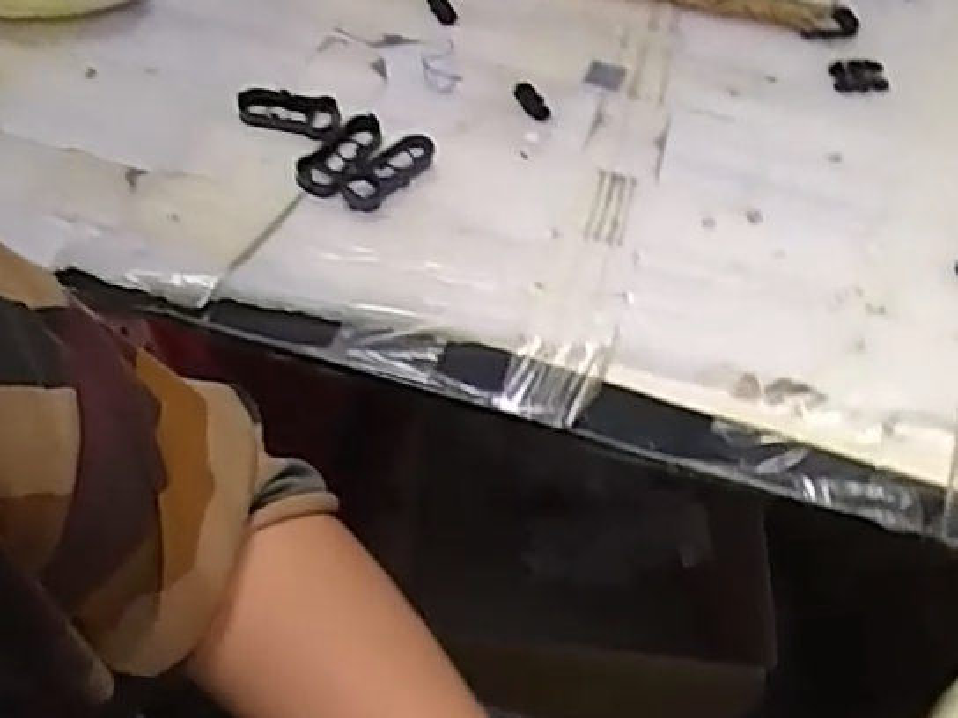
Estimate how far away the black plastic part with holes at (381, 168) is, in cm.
47.6
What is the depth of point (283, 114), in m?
0.491
